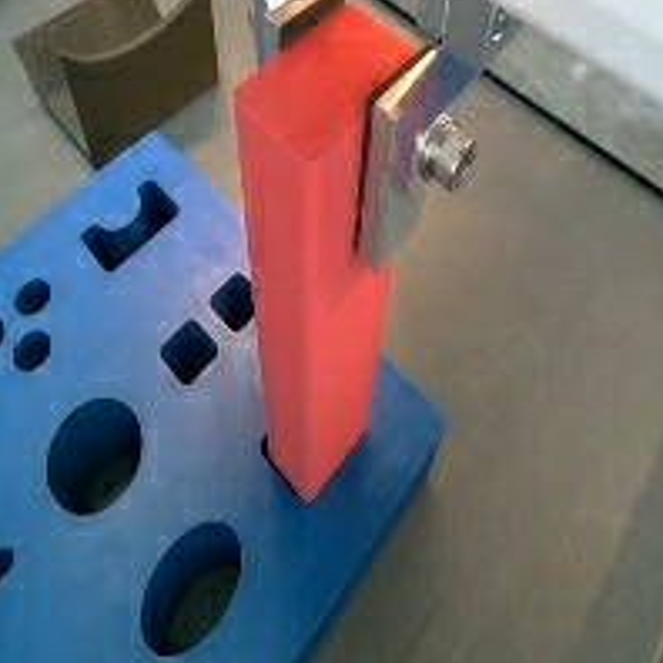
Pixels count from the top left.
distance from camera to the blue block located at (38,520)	22.0 cm
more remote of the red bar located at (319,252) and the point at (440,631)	the point at (440,631)
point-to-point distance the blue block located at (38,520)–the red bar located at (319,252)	16.9 cm
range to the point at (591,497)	29.1 cm
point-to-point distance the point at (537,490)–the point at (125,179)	27.1 cm
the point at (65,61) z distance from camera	32.4 cm
